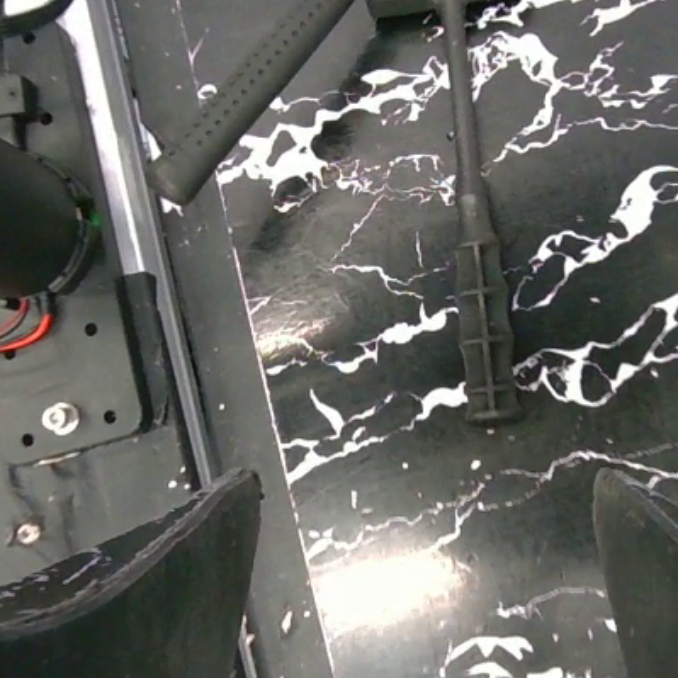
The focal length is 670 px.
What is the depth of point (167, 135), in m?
0.310
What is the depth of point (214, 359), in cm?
30.3
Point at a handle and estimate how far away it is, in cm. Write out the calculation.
Location: (179, 174)
Opposite edges: (236, 71), (271, 101)
Size in the image = sqrt((271 - 236)^2 + (101 - 71)^2) = 46 px
Physical size ≈ 1.6 cm
Depth = focal length * physical size / size in the image = 670 * 1.6 / 46 = 23.3 cm
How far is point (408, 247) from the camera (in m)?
0.291
